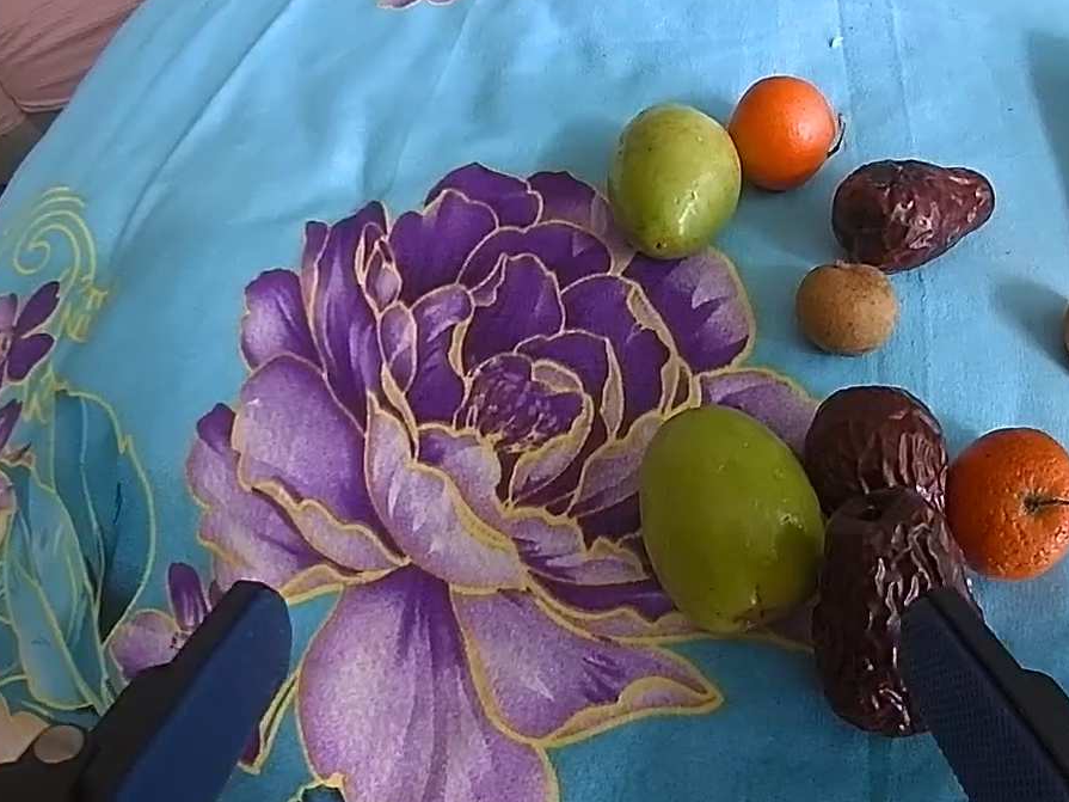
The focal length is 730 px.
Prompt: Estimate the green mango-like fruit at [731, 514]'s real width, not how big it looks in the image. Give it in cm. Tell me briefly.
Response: Probably around 3.8 centimetres.

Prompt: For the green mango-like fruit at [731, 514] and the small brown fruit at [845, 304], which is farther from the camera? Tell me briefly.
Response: My answer is the small brown fruit.

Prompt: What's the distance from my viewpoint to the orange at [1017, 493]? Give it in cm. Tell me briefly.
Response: Estimated at 14.3 centimetres.

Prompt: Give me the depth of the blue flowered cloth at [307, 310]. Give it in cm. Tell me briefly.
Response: The blue flowered cloth at [307, 310] sits about 21.6 centimetres away.

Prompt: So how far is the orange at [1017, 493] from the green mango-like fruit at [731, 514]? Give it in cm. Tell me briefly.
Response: ~6.7 centimetres

